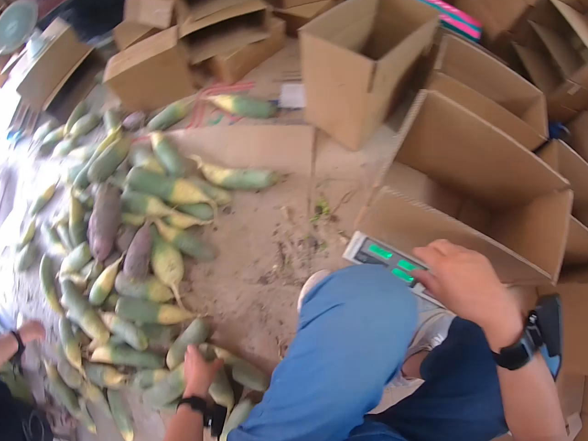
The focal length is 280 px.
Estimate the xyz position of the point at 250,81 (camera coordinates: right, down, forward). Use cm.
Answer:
(-16.4, -47.8, 88.3)

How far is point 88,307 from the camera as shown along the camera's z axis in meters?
0.591

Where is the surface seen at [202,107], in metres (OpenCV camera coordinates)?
(-0.311, -0.376, 0.851)

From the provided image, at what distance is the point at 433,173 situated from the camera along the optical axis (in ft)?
1.972

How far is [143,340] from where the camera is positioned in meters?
0.560

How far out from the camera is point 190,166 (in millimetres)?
750

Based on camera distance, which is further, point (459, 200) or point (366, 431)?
point (459, 200)

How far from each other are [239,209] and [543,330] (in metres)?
0.707

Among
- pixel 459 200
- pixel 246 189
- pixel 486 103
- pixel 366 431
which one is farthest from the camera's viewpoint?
pixel 246 189

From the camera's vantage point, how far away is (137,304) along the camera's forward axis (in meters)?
0.597

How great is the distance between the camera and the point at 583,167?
465mm

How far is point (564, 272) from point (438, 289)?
1.846ft

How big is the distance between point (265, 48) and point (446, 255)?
0.882 meters

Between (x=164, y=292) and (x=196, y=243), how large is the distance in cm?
15.8

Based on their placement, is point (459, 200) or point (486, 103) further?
point (459, 200)

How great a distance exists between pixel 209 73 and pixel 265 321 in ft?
2.844

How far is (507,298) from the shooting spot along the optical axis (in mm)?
232

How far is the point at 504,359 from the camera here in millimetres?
214

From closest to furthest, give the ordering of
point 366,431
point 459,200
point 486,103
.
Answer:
point 366,431 < point 486,103 < point 459,200

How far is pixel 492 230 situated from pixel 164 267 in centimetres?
82.1

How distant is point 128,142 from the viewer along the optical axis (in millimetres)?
762

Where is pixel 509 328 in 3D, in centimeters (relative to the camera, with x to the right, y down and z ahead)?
(22.4, 11.3, 21.7)
